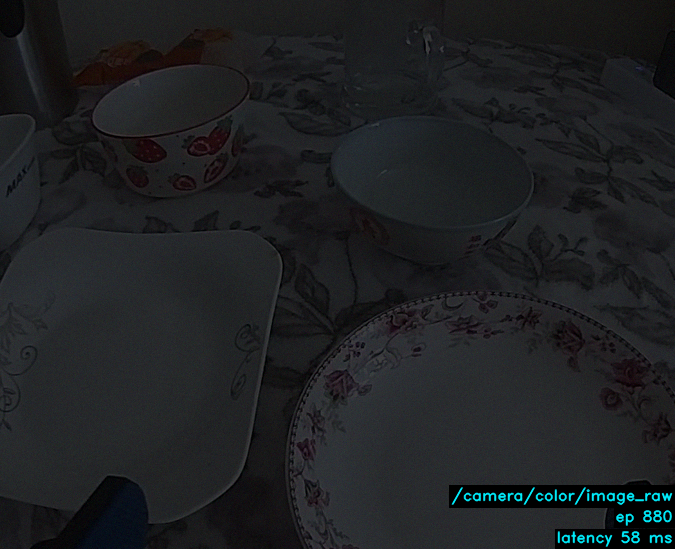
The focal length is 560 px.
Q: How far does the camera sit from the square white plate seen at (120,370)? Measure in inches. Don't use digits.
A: ten inches
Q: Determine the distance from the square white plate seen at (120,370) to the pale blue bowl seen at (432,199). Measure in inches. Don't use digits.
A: eight inches
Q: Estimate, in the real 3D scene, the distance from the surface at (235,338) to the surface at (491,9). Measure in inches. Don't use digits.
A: twenty-two inches
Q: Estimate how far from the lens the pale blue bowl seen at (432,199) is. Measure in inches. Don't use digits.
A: thirteen inches
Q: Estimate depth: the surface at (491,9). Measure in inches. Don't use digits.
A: twenty-five inches
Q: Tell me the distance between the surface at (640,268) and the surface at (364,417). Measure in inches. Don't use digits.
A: eight inches
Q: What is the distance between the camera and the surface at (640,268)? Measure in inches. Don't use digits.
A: thirteen inches
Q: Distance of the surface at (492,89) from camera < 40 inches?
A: yep
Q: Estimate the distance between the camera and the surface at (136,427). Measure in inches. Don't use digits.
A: ten inches
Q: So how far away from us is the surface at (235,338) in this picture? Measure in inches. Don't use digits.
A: eleven inches
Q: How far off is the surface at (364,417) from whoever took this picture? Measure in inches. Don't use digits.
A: ten inches
